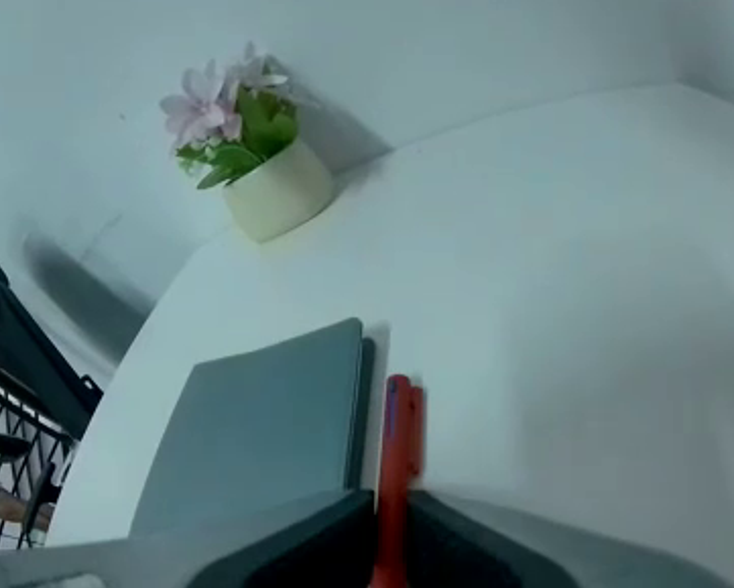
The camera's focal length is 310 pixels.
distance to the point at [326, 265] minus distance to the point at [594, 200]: 0.091 m.
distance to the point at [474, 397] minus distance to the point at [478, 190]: -0.117 m.
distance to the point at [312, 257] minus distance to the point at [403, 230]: 0.042 m.
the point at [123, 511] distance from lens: 0.171 m.
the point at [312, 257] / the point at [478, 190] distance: 0.155 m.
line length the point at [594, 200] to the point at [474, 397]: 0.156 m.
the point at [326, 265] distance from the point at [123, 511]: 0.263 m.
